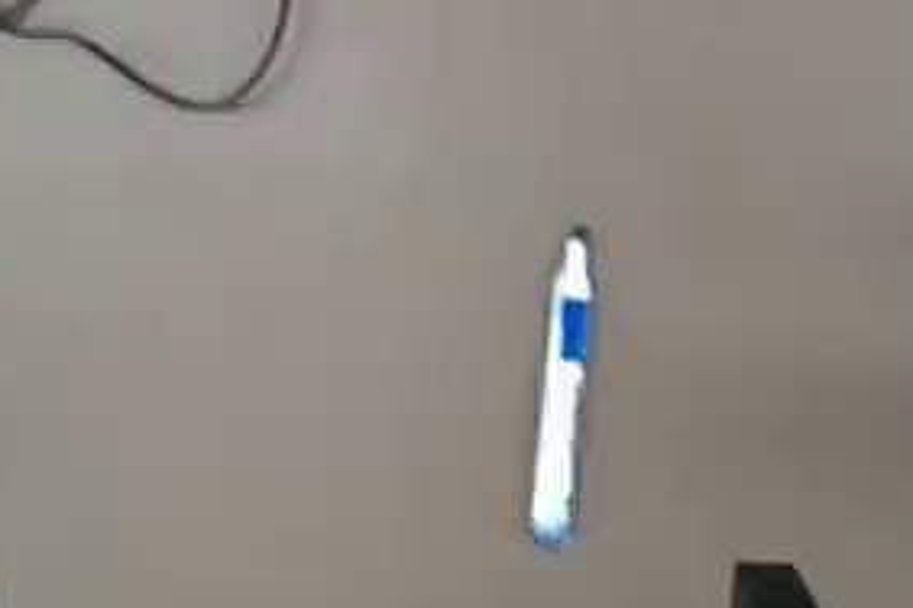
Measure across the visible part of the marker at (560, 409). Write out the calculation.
Real size ≈ 14.0 cm
Edges: (548, 547), (576, 228)
Apparent size = √((576 - 548)² + (547 - 228)²) = 320 px
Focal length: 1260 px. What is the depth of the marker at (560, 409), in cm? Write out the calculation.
Distance from the camera = focal length · real size / apparent size = 1260 · 14.0 / 320 = 55.1 cm
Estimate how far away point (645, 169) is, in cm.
54.5
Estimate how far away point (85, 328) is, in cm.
57.9
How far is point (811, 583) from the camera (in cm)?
53.7
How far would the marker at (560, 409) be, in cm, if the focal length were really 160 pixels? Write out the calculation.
Distance from the camera = focal length · real size / apparent size = 160 · 14.0 / 320 = 7.0 cm
